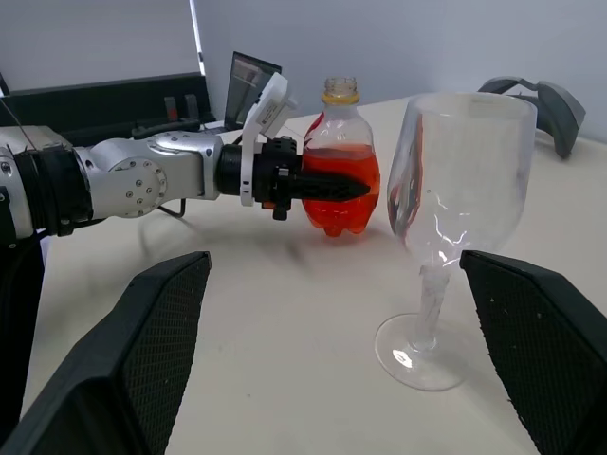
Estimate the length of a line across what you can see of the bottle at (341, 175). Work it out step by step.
Actual span ≈ 14.2 cm
Edge pixels: (341, 78), (341, 231)
Apparent span = 231 − 78 = 153 px
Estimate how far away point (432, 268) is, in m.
0.201
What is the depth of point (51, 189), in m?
0.280
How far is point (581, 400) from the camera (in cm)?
6.2
